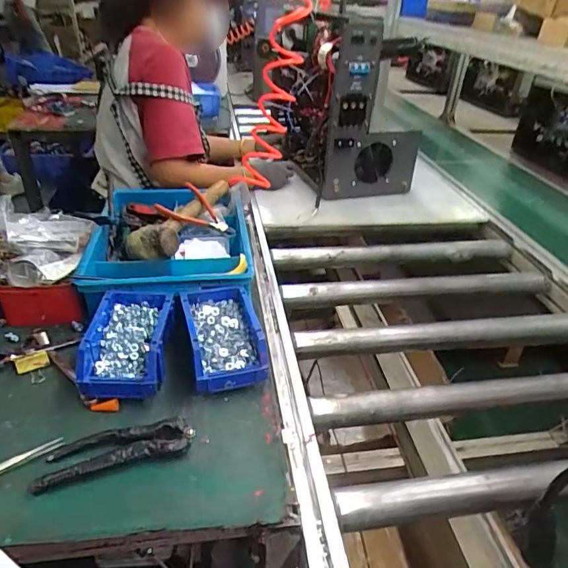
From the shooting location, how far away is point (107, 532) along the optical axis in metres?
0.46

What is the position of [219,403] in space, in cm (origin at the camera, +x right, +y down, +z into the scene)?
(-8.8, 16.3, 62.4)

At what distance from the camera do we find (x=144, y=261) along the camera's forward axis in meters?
0.80

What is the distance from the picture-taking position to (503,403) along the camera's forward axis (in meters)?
0.73

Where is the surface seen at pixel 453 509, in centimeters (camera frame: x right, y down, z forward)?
(21.2, 28.2, 57.3)

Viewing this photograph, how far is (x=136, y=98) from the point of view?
1171mm

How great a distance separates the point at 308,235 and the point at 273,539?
0.85 m

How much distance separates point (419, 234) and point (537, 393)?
0.62 metres

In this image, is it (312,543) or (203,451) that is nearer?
(312,543)

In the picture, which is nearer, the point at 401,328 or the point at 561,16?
the point at 401,328

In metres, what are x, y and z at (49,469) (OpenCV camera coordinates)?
(-0.266, 0.211, 0.520)

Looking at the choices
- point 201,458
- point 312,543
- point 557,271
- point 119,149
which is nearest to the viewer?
point 312,543

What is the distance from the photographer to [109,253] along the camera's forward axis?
89.1 centimetres

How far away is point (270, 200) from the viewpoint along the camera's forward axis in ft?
4.39

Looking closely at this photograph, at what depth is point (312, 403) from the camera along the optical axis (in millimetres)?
689

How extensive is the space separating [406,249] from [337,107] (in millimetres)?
412

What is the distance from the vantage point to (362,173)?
129.6 cm

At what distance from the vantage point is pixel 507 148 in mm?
2118

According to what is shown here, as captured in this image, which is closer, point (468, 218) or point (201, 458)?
point (201, 458)

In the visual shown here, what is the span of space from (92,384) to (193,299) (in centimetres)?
20.3

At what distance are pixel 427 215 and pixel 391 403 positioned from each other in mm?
776

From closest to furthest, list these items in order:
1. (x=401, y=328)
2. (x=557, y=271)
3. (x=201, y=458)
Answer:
(x=201, y=458)
(x=401, y=328)
(x=557, y=271)

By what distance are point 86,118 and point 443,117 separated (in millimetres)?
1614
